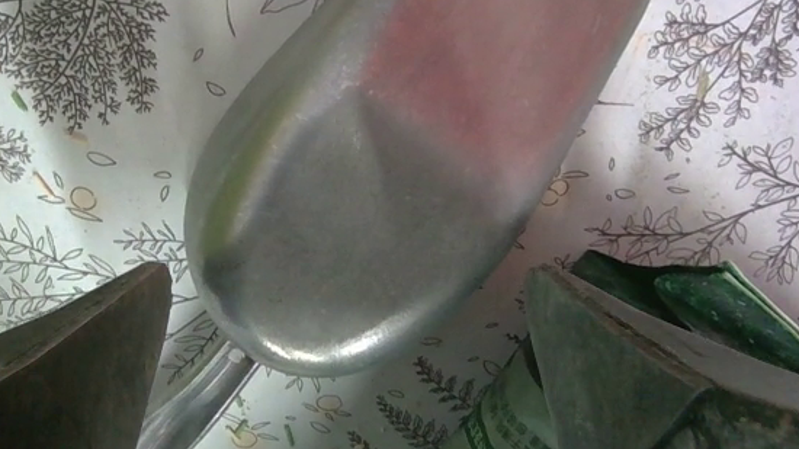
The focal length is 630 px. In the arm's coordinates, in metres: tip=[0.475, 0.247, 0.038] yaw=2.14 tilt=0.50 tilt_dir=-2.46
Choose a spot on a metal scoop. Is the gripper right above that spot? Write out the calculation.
Metal scoop: at (388, 143)
Going straight down, the gripper lands at: (346, 277)
Gap right in the image ≈ 0.011 m
Gap up in the image ≈ 0.033 m
Image right, in the arm's axes = (cos(yaw), sin(yaw)) = (cos(2.14), sin(2.14)) = (-0.539, 0.842)
Image up, in the arm's axes = (-sin(yaw), cos(yaw)) = (-0.842, -0.539)
Move = gap right × image right + gap up × image up = 0.011 × (-0.539, 0.842) + 0.033 × (-0.842, -0.539) = (-0.034, -0.009) m
New position = tip + move = (0.475, 0.247) + (-0.034, -0.009) = (0.441, 0.238) m
Length of the move = √((-0.034)² + (-0.009)²) = 0.035 m
Lined up (within 0.02 m)? 0.035 ≥ 0.02, so no
